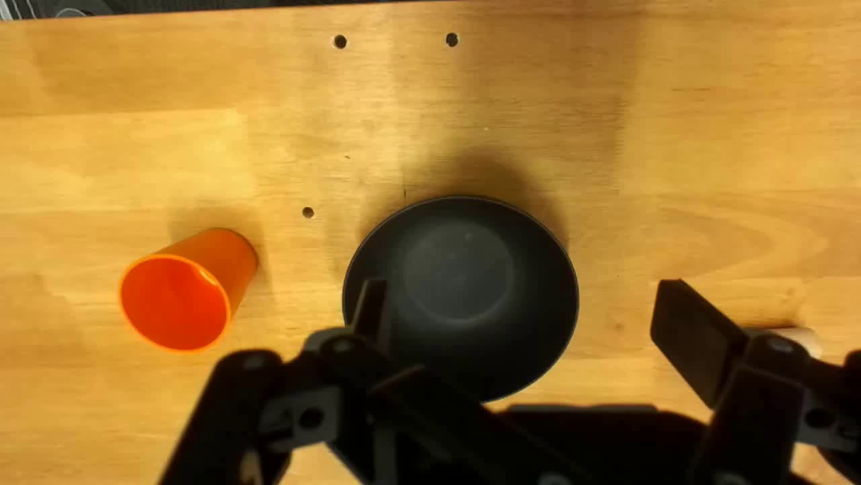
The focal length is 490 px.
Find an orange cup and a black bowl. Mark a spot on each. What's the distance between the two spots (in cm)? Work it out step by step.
Orange cup: at (195, 289), depth ~ 40.8 cm
Black bowl: at (464, 270), depth ~ 41.5 cm
Offset in the image plane ~ 22.3 cm
Depth offset = 41.5 - 40.8 = 0.7 cm
Straight-line distance = sqrt(offset in the image plane**2 + depth offset**2) = sqrt(22.3**2 + 0.7**2) = 22.3 cm
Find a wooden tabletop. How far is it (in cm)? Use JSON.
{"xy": [707, 169], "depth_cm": 38.0}
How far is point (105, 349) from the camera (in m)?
0.457
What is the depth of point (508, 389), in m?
0.374
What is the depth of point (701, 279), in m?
0.413
